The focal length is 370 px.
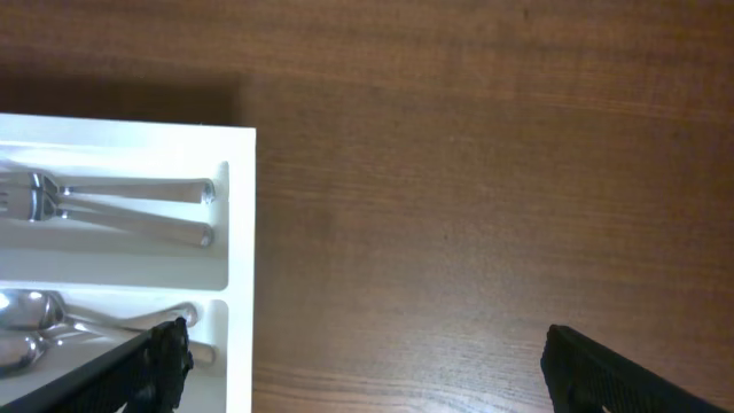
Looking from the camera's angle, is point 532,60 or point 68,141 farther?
point 532,60

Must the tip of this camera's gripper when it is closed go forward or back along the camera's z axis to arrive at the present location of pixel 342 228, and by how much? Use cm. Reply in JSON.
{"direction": "forward", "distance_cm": 21.5}

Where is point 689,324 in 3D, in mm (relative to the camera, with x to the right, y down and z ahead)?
(278, 101, 314)

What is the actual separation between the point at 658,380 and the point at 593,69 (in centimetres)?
30.2

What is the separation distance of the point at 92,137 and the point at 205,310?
15.6 centimetres

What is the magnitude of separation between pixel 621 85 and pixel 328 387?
0.350m

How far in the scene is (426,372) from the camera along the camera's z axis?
320 mm

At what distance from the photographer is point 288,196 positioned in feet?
1.008

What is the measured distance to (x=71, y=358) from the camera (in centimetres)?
31.2

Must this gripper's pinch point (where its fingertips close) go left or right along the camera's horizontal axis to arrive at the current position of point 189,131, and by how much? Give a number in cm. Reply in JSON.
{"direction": "left", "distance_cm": 11.8}

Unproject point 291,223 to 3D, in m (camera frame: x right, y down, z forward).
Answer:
(-0.059, 0.015, 0.309)

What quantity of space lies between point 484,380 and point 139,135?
33.3cm

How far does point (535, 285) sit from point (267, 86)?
276 mm

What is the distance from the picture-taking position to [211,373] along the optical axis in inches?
12.26

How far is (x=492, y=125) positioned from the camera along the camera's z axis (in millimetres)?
301

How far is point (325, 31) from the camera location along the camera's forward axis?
0.296m

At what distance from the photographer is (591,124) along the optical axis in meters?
0.301

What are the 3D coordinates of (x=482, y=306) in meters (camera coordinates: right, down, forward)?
(0.100, 0.086, 0.314)

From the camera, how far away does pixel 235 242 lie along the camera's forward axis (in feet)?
0.858

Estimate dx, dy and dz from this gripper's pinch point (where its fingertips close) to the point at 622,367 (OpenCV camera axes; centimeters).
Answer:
(4.8, -0.5, -2.6)

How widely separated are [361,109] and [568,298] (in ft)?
0.772

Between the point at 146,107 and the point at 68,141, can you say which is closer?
the point at 68,141

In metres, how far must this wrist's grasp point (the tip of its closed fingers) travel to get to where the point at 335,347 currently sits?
0.241

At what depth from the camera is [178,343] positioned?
90mm
